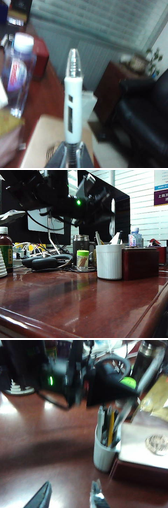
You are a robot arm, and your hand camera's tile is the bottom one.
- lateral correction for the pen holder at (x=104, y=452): Right.
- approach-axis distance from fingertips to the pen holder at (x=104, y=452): 18 centimetres.
